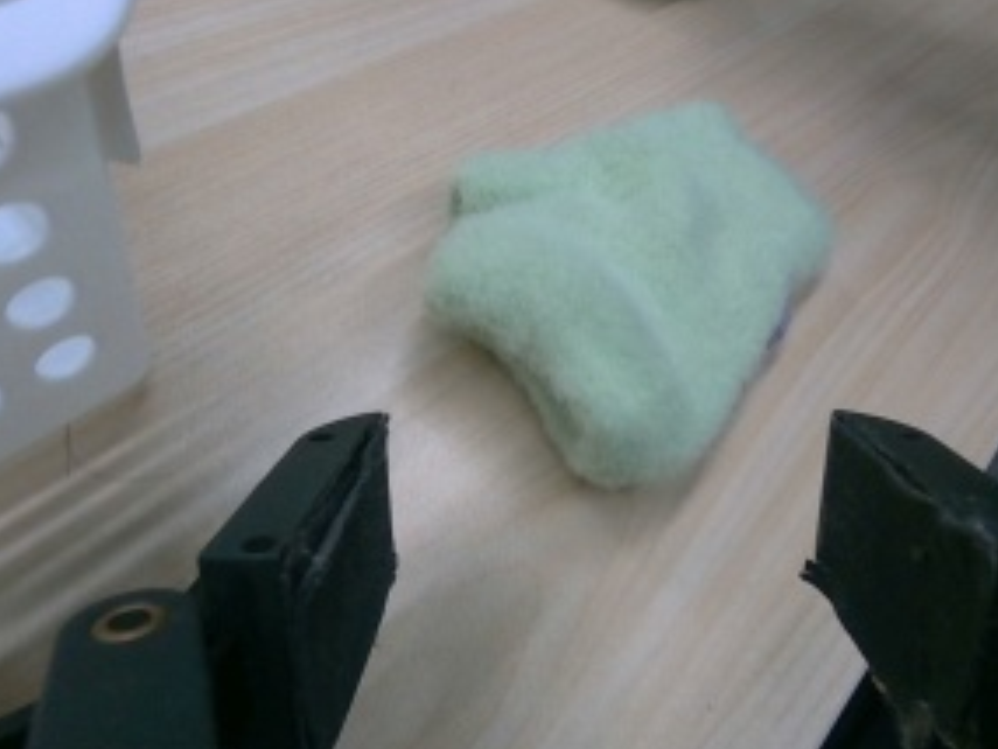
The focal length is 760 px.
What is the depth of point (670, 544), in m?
0.158
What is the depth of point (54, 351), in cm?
11.5
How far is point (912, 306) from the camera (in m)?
0.220
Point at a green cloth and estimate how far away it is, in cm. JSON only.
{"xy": [628, 257], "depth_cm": 16.4}
